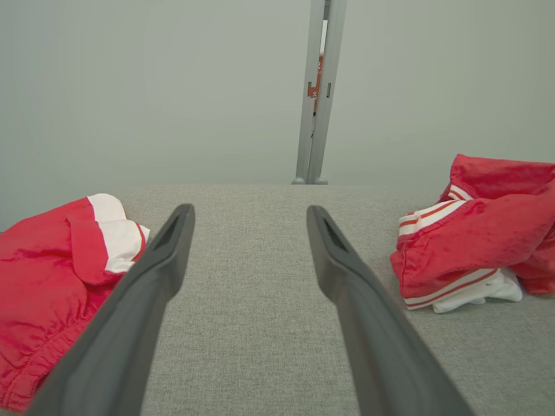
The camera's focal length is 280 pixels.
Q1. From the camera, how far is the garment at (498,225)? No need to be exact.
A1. 25 centimetres

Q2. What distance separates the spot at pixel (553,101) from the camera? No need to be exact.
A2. 83 centimetres

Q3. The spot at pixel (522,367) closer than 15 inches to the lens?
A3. Yes

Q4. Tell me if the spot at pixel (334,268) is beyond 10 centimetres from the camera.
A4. No

